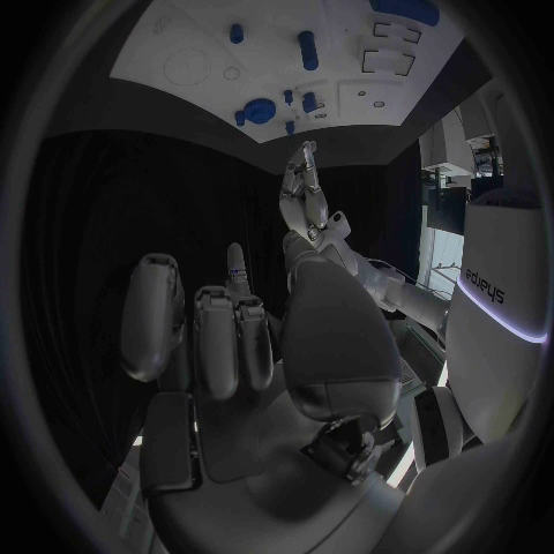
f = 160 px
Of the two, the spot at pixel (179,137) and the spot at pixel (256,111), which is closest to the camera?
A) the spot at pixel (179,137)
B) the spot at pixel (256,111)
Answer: B) the spot at pixel (256,111)
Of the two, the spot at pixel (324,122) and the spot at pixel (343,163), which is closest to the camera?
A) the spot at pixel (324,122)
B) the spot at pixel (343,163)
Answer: A) the spot at pixel (324,122)
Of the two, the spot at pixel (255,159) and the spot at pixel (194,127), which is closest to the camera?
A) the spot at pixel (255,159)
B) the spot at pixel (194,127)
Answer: B) the spot at pixel (194,127)
